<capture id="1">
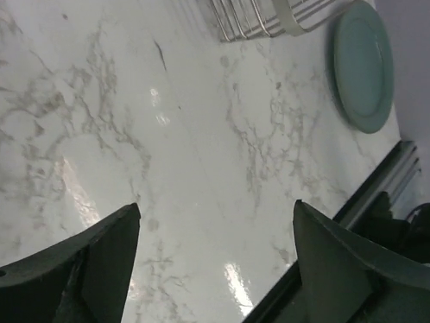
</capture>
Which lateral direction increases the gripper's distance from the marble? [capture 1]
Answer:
right
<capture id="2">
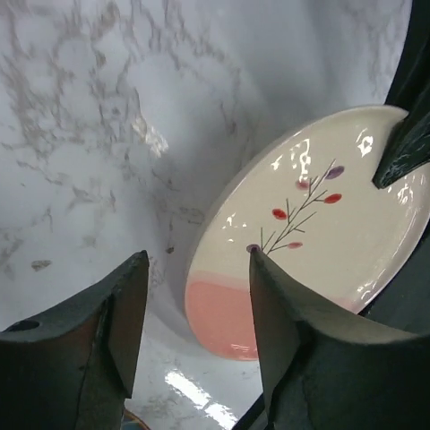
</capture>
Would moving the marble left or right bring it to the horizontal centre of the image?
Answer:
right
